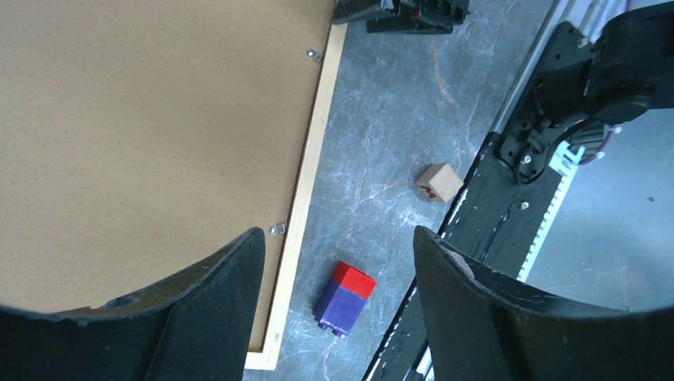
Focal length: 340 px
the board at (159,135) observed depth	30.0 cm
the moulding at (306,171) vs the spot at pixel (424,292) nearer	the spot at pixel (424,292)
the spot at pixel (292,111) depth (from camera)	33.3 cm
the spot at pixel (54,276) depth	27.7 cm
